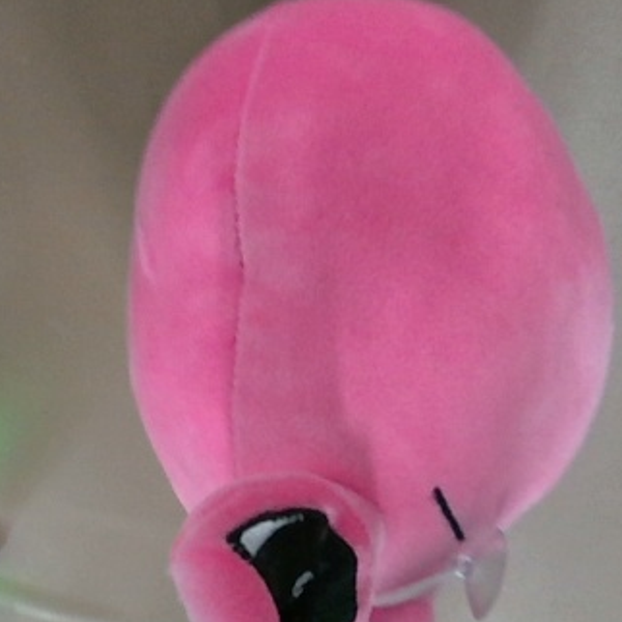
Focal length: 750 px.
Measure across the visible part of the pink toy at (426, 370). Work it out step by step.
True span ≈ 12.3 cm
Opposite edges: (148, 428), (610, 332)
Span in pixels = √((610 − 148)² + (428 − 332)²) = 472 px
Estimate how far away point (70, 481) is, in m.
0.789
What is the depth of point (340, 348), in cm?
16.5
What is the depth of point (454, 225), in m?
0.173
